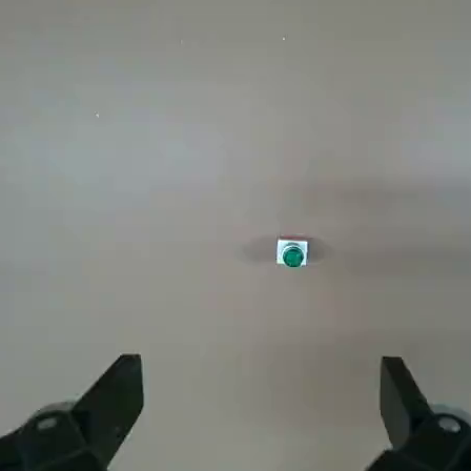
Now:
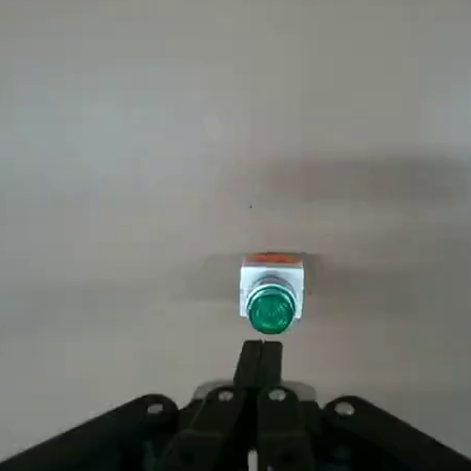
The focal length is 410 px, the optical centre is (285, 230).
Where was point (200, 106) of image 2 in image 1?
[257, 163]
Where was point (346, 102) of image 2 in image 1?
[328, 162]
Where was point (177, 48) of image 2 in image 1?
[247, 136]
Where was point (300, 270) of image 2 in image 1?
[305, 242]
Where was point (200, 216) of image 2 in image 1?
[255, 217]
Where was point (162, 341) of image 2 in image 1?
[233, 281]
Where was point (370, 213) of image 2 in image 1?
[340, 216]
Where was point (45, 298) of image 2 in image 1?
[175, 258]
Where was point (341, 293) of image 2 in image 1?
[326, 257]
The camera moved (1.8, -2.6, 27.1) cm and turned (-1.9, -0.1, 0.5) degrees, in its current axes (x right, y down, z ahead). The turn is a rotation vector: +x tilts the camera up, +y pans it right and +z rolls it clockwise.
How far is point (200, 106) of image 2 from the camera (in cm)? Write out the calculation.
Match in image 1: (257, 163)
Lens distortion: small
With the camera's turn undone = (257, 163) rotated by (1.9, 0.1, -0.5) degrees = (257, 149)
Disparity in x = 257 − 200 = 57 px
Pixels from centre = 257 − 285 = -28 px
Depth = (focal length × move right − pixels from centre × move ahead) ÷ disparity = (410 × 1.8 − (-28) × 27.1) ÷ 57 = (738 − (-758.8)) ÷ 57 = 1496.8 ÷ 57 = 26.3 cm
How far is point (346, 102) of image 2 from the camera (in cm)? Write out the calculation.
Match in image 1: (328, 162)
Lens distortion: small
With the camera's turn undone = (328, 162) rotated by (1.9, 0.1, -0.5) degrees = (328, 148)
Disparity in y = 148 − 102 = 46 px
Pixels from centre = 148 − 230 = -82 px
Depth = (focal length × move down − pixels from centre × move ahead) ÷ disparity = (410 × (-2.6) − (-82) × 27.1) ÷ 46 = (-1066 − (-2222.2)) ÷ 46 = 1156.2 ÷ 46 = 25.1 cm
